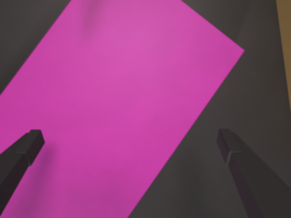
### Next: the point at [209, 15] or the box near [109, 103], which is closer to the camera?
the box near [109, 103]

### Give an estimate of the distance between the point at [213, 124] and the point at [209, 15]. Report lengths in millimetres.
~94 mm

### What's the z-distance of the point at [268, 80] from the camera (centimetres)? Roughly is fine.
~19 cm

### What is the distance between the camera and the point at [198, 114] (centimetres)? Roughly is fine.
~16 cm

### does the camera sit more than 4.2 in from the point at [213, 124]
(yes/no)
yes

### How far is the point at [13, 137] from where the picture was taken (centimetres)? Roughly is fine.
~15 cm

